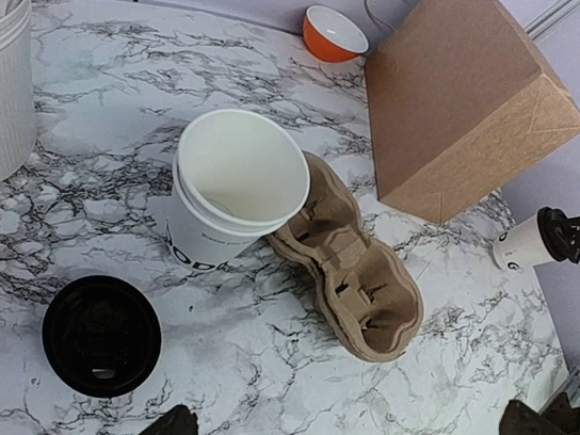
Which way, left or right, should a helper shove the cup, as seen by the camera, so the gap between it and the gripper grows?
left
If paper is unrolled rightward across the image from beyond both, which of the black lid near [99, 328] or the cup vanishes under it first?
the black lid
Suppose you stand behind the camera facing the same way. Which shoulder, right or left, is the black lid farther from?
right
